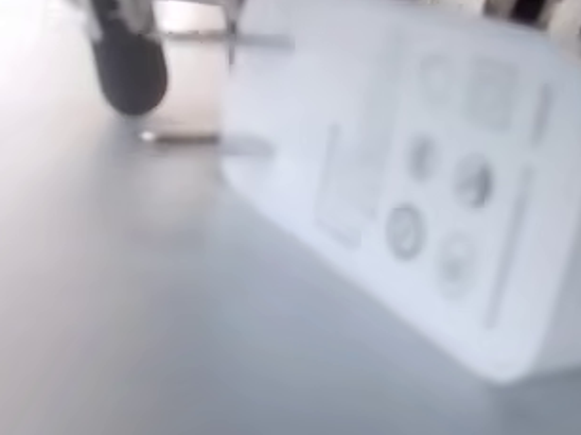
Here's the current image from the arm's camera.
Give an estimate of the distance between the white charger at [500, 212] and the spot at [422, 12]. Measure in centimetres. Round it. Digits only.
2

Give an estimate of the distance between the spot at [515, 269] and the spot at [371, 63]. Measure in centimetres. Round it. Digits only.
3

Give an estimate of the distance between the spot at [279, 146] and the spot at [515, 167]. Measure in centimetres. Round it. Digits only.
4

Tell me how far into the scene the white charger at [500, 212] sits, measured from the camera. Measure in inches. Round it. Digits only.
3

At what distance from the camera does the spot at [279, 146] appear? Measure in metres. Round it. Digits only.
0.10

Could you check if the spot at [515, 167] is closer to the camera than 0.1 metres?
Yes

